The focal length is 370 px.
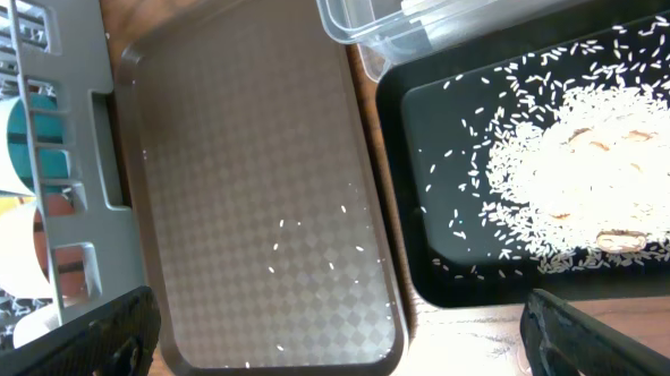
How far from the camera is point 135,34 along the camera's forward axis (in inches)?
18.07

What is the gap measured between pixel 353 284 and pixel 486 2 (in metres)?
0.247

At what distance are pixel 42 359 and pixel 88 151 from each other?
1.453ft

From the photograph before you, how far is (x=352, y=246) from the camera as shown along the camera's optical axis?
0.339 m

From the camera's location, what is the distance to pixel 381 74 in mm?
319

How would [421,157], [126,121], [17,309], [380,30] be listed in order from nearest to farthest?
[380,30] < [421,157] < [126,121] < [17,309]

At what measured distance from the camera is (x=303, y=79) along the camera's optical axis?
1.178 ft

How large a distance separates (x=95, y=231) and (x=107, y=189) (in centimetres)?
5.4

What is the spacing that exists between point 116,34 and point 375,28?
40.6 centimetres

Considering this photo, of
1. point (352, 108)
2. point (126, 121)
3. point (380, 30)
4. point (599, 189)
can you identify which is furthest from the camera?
point (126, 121)

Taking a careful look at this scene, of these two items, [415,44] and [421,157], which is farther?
[421,157]

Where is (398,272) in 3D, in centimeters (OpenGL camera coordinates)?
(5.6, -7.4, -32.2)

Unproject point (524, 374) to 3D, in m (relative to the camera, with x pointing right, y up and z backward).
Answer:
(0.148, -0.145, -0.284)

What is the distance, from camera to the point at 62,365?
64 millimetres

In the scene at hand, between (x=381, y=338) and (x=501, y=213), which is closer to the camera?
(x=501, y=213)

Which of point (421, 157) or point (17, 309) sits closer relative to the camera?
point (421, 157)

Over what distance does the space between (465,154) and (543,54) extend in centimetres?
9.3

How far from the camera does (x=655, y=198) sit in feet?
0.812

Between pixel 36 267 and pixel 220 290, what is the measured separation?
175 millimetres

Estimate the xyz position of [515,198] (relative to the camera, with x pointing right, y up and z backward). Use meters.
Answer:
(0.140, -0.008, -0.284)

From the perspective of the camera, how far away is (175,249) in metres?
0.430

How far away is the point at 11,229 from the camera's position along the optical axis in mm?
366

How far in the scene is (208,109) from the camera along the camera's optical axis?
0.408 meters
